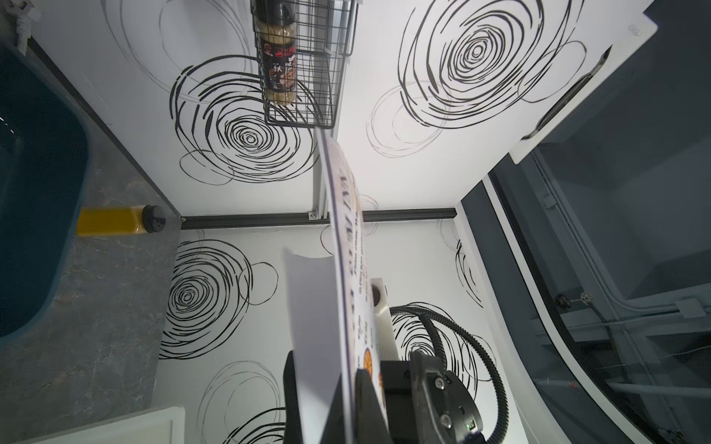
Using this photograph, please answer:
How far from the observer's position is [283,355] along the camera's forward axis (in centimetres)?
67.5

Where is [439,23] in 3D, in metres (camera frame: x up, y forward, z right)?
(0.314, 0.411, 0.144)

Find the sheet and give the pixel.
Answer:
[346, 238]

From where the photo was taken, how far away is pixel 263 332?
2.267 feet

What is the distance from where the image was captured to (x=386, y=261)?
84.9cm

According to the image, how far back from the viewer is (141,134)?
19.92 inches

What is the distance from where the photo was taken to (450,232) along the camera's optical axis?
3.121 feet

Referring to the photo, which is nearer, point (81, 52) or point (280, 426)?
point (81, 52)

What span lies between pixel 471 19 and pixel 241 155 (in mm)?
530

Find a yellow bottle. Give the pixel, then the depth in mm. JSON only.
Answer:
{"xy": [111, 219], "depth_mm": 382}

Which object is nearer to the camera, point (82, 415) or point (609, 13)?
point (82, 415)

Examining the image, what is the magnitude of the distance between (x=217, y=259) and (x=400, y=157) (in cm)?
61.1

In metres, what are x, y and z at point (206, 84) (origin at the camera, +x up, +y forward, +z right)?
(0.239, 0.449, -0.266)

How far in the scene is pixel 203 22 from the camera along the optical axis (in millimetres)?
373

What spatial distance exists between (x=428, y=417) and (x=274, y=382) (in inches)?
25.09

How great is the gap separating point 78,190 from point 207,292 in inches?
18.75

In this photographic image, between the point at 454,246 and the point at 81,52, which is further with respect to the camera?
the point at 454,246

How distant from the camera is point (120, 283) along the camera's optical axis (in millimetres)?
466

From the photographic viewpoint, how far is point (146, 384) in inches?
20.80
